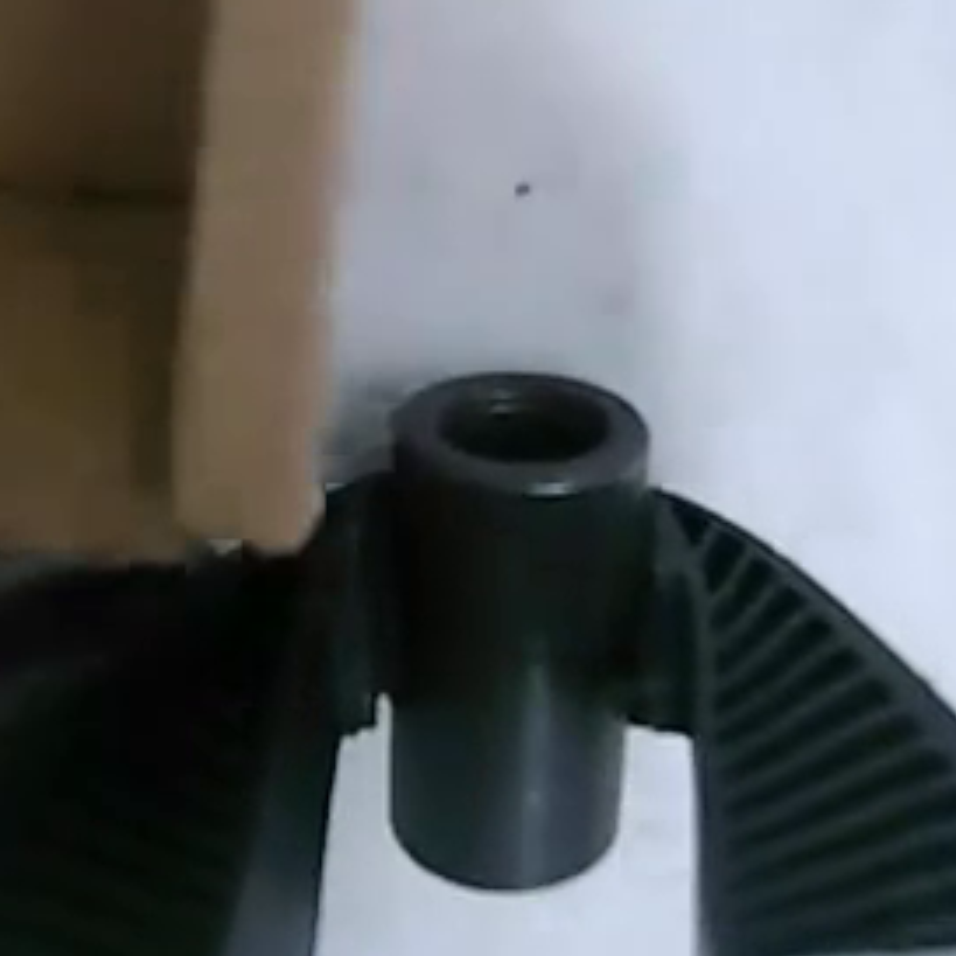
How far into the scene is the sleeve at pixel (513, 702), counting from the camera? Around 12.2cm.
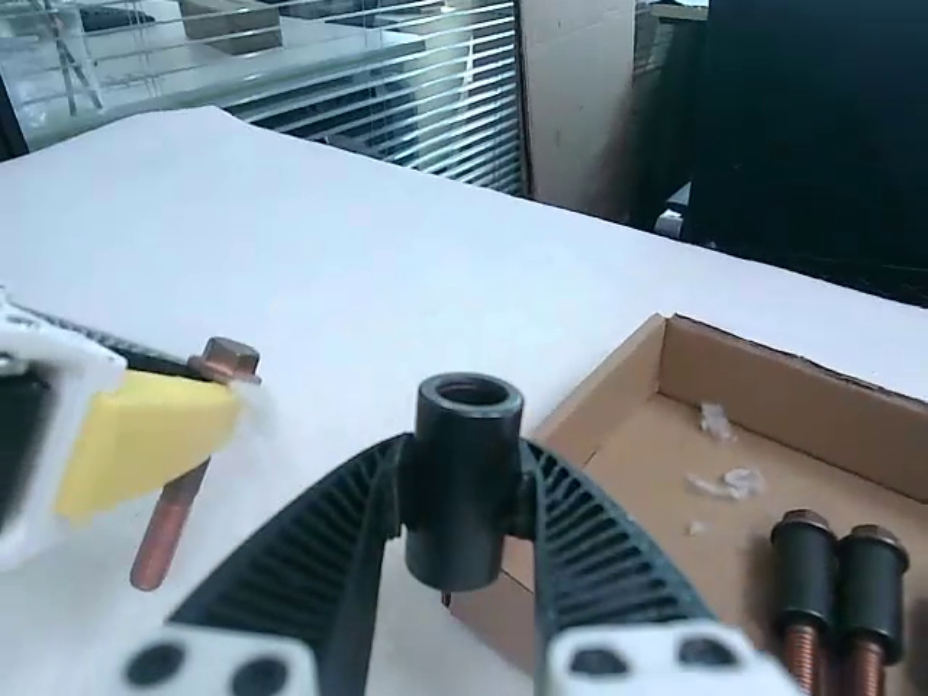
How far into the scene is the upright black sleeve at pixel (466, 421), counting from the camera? Around 11.9cm.
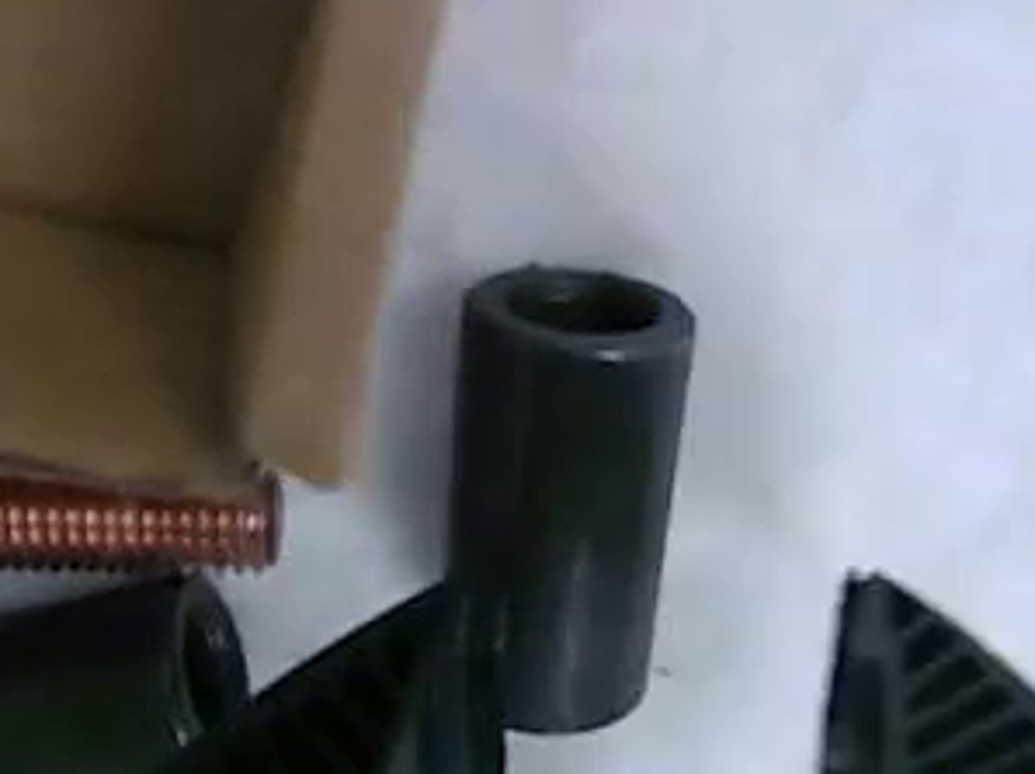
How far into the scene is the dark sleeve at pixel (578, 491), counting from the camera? Around 12.1cm.
